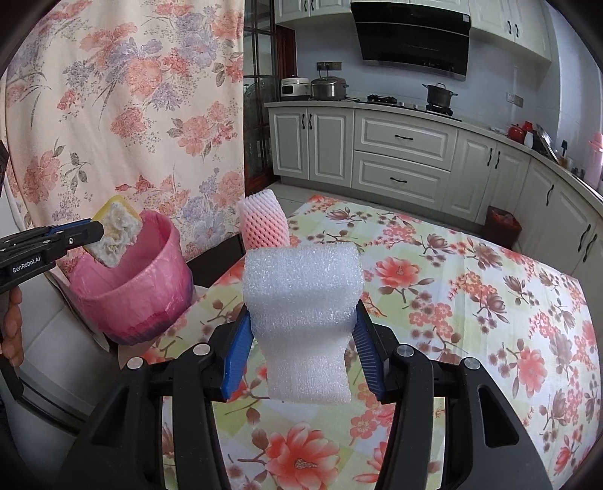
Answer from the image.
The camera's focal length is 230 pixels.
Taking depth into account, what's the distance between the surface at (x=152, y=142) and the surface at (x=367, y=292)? 21.5 inches
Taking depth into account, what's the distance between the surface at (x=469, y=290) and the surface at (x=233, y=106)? 29.6 inches
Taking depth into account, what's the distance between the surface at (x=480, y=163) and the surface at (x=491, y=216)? 14.1 inches
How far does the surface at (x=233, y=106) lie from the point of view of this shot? 23.1 inches
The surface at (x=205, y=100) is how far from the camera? 19.6 inches
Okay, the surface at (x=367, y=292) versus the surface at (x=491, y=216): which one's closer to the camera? the surface at (x=367, y=292)
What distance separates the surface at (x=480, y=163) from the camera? 44.9 inches
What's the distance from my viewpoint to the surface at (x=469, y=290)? 12.2 inches
